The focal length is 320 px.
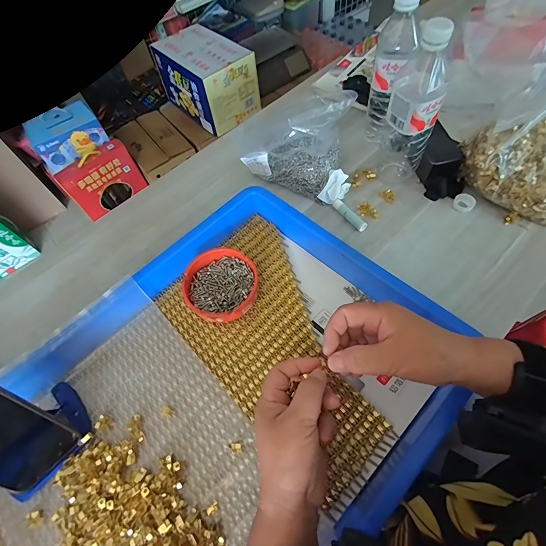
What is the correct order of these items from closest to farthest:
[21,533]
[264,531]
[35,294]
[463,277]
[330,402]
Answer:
[264,531]
[330,402]
[21,533]
[463,277]
[35,294]

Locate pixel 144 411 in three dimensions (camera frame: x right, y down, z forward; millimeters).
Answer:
(-150, 161, 371)

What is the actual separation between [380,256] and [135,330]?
1.210 ft

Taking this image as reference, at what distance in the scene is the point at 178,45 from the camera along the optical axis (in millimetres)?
1432

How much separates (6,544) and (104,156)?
1340 millimetres

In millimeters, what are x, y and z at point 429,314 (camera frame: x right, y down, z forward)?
(174, 47, 355)

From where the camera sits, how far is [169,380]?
15.26 inches

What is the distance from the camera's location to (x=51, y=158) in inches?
51.27

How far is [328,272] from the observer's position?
0.447 metres

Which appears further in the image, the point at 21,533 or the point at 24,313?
the point at 24,313

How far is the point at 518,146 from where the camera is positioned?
45.1 cm

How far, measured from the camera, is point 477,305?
1.396 ft

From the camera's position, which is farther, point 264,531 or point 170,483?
point 170,483

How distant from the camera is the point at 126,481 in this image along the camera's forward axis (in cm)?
32.7

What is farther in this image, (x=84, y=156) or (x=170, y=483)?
(x=84, y=156)

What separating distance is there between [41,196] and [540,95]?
1.821 m

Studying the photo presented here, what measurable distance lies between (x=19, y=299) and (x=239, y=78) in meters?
1.233

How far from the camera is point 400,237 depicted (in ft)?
1.641

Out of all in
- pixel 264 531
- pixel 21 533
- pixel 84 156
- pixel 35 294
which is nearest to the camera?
pixel 264 531

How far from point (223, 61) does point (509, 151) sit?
1.195m

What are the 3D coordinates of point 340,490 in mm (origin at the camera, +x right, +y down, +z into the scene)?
(67, 217, 318)

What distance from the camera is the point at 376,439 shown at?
1.105ft

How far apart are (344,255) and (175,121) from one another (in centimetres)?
149.1
